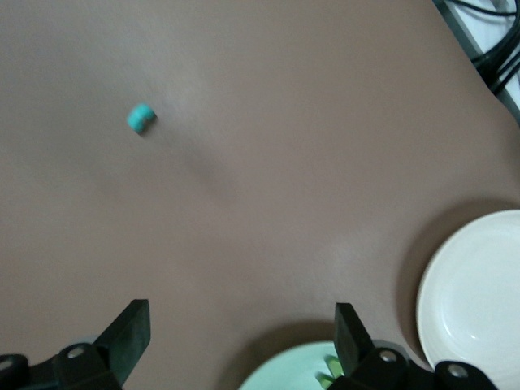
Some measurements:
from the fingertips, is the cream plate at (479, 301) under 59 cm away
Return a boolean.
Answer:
true
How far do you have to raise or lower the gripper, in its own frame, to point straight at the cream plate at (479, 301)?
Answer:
down by 5.9 cm
